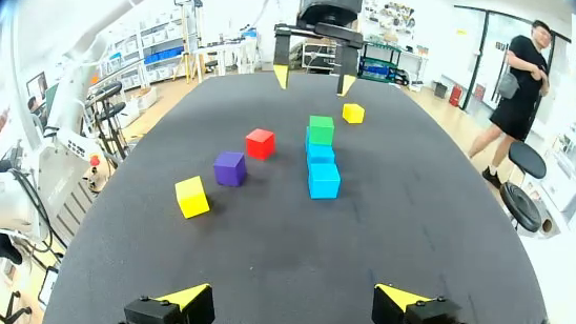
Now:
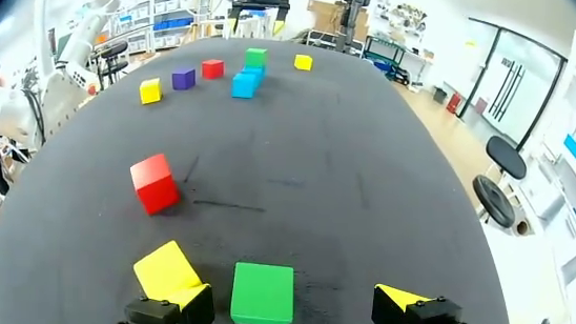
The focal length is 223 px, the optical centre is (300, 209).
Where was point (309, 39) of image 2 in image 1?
[304, 53]
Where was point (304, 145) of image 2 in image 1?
[422, 273]
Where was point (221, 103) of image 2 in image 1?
[303, 215]
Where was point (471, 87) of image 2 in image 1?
[470, 77]
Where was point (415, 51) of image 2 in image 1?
[409, 48]
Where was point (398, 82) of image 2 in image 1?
[399, 83]
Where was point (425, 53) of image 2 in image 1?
[419, 49]
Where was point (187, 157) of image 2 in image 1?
out of view
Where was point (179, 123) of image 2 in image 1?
[266, 265]
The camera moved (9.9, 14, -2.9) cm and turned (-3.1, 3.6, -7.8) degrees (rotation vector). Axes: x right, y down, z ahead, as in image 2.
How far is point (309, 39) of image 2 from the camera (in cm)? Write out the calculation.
Same point in image 1: (304, 53)
Lens distortion: too large to triangulate
Estimated depth: about 302.9 cm
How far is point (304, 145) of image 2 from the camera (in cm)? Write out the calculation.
Same point in image 1: (422, 273)
Lens distortion: too large to triangulate
Estimated depth: about 23.6 cm
